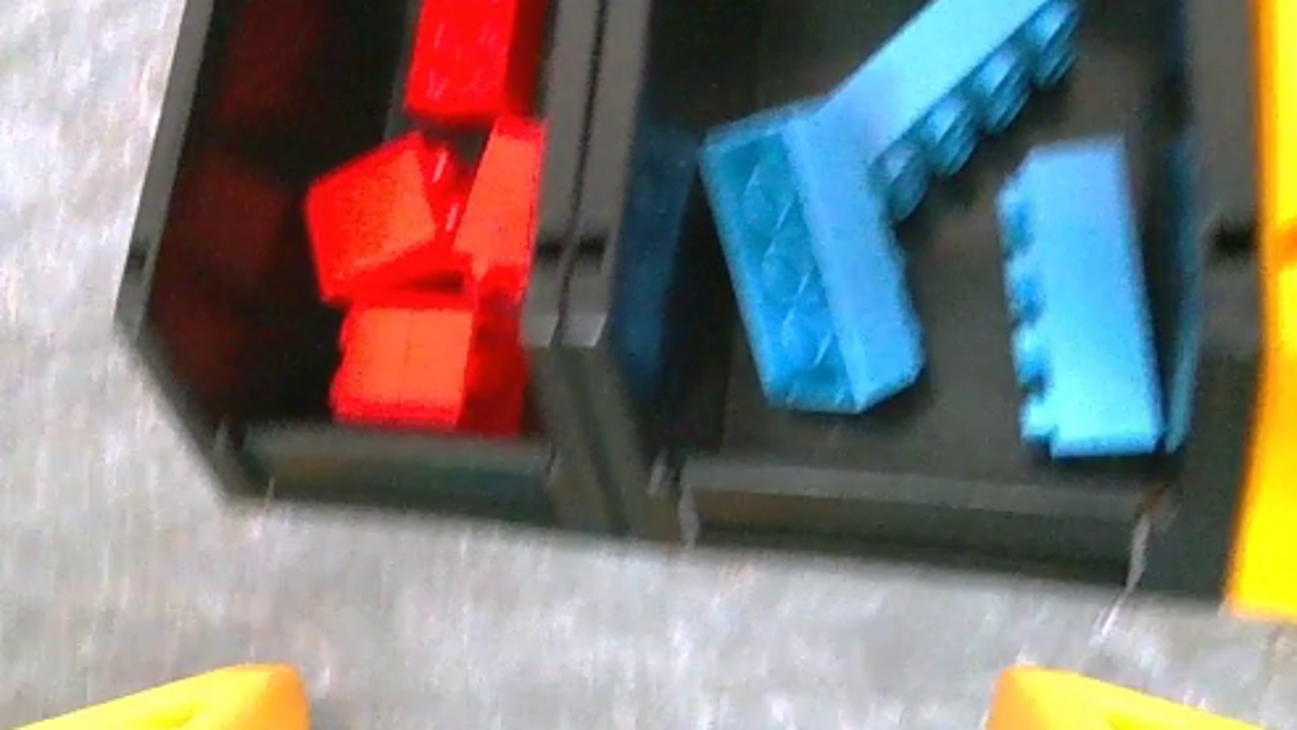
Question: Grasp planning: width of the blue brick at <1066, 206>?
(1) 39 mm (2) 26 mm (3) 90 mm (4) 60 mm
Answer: 2

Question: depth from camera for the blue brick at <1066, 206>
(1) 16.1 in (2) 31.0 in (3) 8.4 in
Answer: 3

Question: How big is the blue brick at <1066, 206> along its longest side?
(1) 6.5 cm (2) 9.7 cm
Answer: 1

